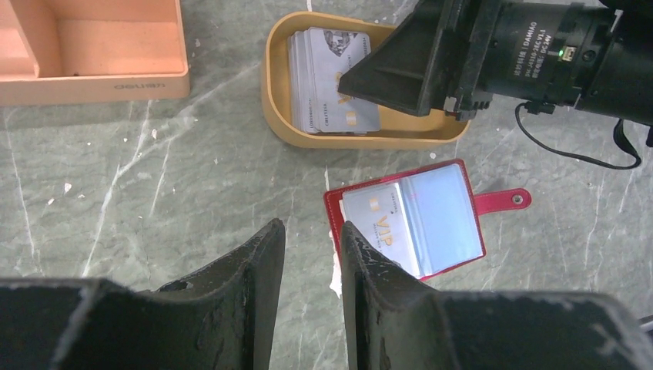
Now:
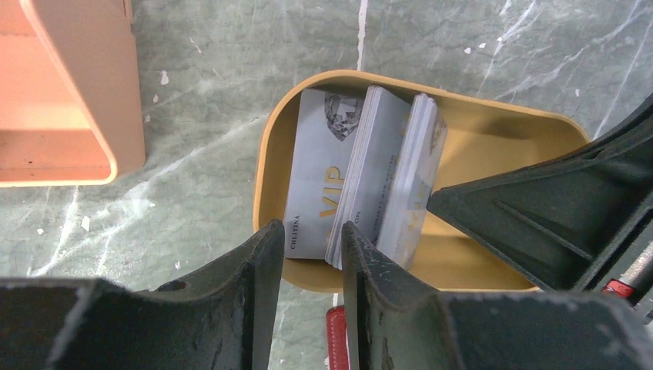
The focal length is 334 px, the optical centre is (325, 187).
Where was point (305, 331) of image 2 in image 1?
[310, 210]
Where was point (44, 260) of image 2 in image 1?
[127, 159]
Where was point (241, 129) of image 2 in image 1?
[247, 71]
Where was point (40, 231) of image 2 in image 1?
[125, 140]
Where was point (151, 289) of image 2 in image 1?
[199, 179]
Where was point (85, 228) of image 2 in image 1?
[154, 137]
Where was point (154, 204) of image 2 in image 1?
[197, 119]
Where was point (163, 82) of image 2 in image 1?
[197, 45]
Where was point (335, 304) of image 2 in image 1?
[328, 188]
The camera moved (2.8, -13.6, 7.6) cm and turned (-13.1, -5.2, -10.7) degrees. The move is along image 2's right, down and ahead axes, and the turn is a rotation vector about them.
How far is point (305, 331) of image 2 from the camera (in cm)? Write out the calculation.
Match in image 1: (310, 210)
Lens distortion: small
Corrected for the turn = (310, 210) rotated by (13.1, 5.2, 10.7) degrees = (343, 133)
Shift in y = 133 - 331 = -198 px
Pixels from centre = 133 - 187 = -54 px
Depth = (focal length × move down - pixels from centre × move ahead) / shift = (334 × (-13.6) - (-54) × 7.6) / (-198) = (-4542.4 - (-410.4)) / (-198) = -4132 / (-198) = 20.9 cm
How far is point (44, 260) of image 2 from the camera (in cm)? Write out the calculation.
Match in image 1: (127, 159)
Lens distortion: small
Corrected for the turn = (127, 159) rotated by (13.1, 5.2, 10.7) degrees = (172, 48)
Shift in y = 48 - 260 = -212 px
Pixels from centre = 48 - 187 = -139 px
Depth = (focal length × move down - pixels from centre × move ahead) / shift = (334 × (-13.6) - (-139) × 7.6) / (-212) = (-4542.4 - (-1056.4)) / (-212) = -3486 / (-212) = 16.4 cm
